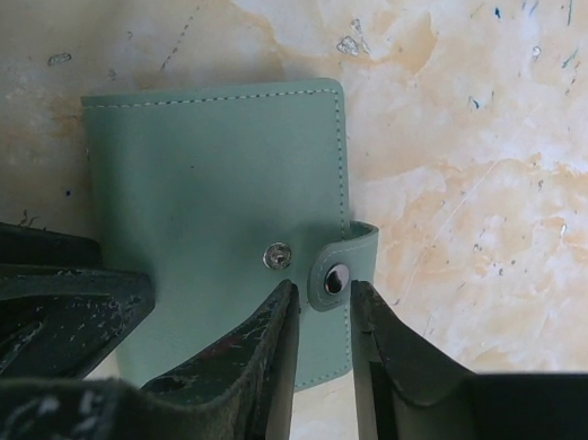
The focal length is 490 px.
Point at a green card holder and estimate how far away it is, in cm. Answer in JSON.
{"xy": [217, 160], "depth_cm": 13.7}
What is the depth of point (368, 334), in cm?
10.7
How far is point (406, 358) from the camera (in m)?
0.086
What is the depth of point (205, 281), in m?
0.145
